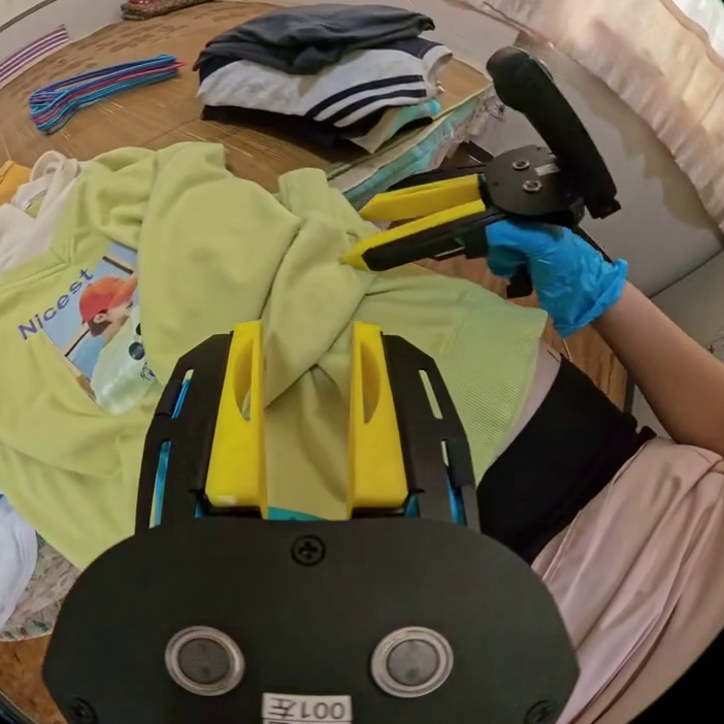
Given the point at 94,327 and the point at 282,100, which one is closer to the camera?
the point at 94,327

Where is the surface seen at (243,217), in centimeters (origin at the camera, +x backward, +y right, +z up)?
(-24.7, -11.5, 14.3)

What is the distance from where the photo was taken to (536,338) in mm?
247

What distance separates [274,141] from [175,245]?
27.8 centimetres

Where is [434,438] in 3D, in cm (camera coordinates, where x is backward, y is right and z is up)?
(-8.1, 2.1, -2.2)

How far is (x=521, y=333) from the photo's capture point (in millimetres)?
249

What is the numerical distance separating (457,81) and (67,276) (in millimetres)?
1196

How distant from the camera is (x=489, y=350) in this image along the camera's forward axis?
24.5 centimetres

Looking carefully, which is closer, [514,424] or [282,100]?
[514,424]

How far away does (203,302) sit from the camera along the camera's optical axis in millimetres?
237

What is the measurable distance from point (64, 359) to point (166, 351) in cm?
12.6

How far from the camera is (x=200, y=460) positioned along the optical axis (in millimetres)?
66

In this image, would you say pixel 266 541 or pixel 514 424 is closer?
pixel 266 541

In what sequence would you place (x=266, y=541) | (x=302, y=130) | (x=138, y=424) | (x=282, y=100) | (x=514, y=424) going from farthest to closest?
1. (x=302, y=130)
2. (x=282, y=100)
3. (x=514, y=424)
4. (x=138, y=424)
5. (x=266, y=541)

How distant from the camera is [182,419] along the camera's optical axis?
2.88 inches

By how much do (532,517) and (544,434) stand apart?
2.75 inches

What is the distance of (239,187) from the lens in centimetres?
25.7

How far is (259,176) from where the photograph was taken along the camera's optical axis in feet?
1.092

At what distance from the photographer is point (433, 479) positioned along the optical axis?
0.072 meters

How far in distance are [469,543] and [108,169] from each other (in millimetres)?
464

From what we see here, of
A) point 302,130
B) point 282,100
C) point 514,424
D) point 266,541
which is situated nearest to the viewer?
point 266,541

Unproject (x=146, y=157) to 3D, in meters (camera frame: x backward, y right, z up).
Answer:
(-0.247, -0.277, 0.264)

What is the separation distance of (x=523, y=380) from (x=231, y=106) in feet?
1.904
